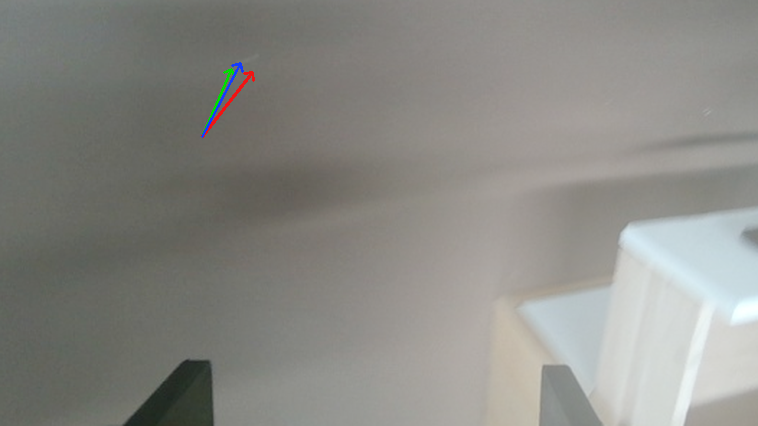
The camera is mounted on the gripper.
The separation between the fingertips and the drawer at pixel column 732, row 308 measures 18.4 cm.
